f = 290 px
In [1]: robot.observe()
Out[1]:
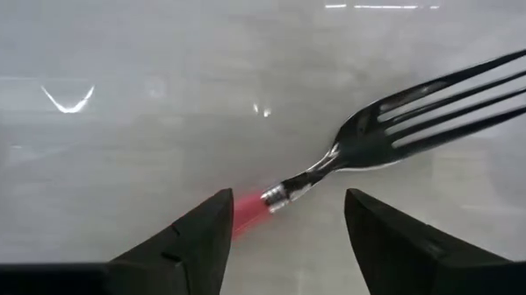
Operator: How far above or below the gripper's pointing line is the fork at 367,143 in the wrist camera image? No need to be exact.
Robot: 16 millimetres up.
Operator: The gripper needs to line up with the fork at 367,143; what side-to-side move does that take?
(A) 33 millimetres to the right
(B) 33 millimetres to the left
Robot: (A) 33 millimetres to the right
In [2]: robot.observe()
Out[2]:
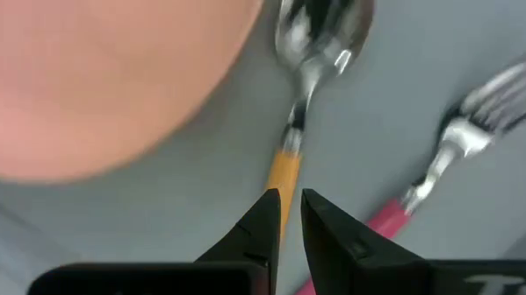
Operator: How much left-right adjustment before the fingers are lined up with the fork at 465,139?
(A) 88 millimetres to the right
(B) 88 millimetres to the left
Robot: (A) 88 millimetres to the right
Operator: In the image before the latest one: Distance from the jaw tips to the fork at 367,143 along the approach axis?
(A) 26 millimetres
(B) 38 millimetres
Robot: (A) 26 millimetres
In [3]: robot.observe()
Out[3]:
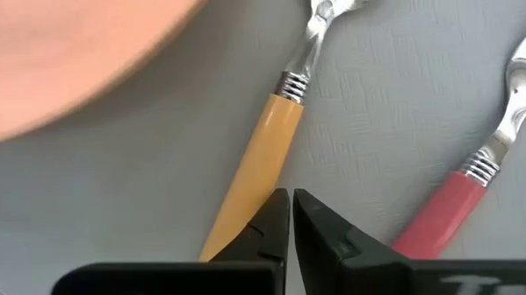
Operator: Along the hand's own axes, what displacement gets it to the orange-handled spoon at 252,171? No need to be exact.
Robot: 17 millimetres to the left; 12 millimetres up; 5 millimetres forward.
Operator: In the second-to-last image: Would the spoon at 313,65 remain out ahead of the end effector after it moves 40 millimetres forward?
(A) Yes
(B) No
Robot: (A) Yes
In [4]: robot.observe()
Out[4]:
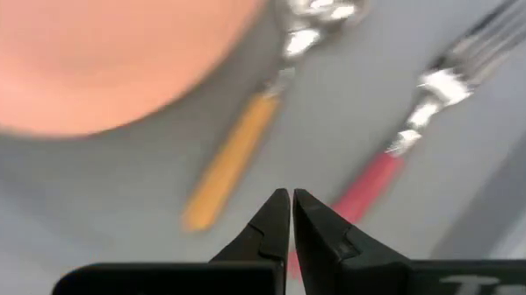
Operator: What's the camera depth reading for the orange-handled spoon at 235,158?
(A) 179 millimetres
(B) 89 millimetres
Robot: (A) 179 millimetres
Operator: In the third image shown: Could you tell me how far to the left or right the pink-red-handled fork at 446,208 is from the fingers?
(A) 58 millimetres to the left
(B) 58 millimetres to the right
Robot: (B) 58 millimetres to the right
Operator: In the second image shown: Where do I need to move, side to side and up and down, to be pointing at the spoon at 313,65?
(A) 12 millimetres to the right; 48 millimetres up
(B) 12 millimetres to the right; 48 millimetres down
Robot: (A) 12 millimetres to the right; 48 millimetres up
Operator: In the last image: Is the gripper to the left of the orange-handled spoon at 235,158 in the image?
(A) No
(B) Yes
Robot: (A) No
